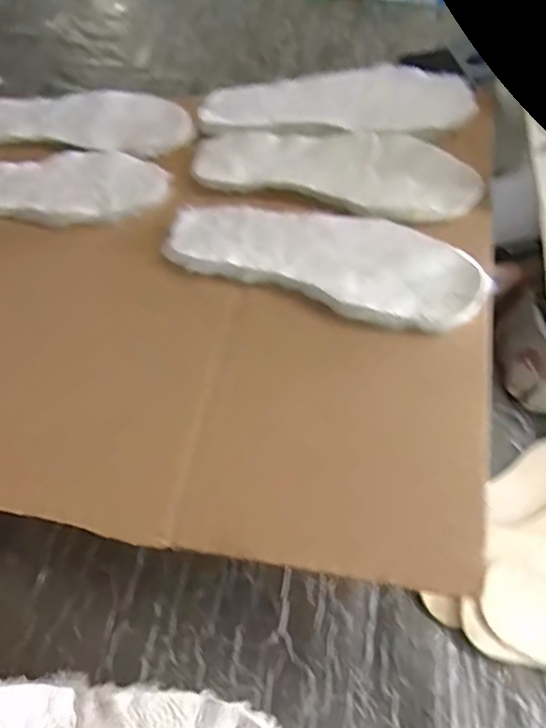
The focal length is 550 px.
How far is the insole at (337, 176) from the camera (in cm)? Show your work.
Opposite edges: (201, 141), (484, 193)
True span: about 28.0 cm
Apparent span = sqrt((484 - 201)^2 + (193 - 141)^2) = 288 px
Distance = focal length * true span / apparent span = 550 * 28.0 / 288 = 53.5 cm
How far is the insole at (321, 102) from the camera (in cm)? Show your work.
Opposite edges: (200, 105), (478, 107)
True span: about 29.1 cm
Apparent span = sqrt((478 - 200)^2 + (107 - 105)^2) = 278 px
Distance = focal length * true span / apparent span = 550 * 29.1 / 278 = 57.6 cm
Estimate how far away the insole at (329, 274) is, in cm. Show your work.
Opposite edges: (177, 214), (484, 305)
True span: about 28.4 cm
Apparent span = sqrt((484 - 177)^2 + (305 - 214)^2) = 320 px
Distance = focal length * true span / apparent span = 550 * 28.4 / 320 = 48.8 cm
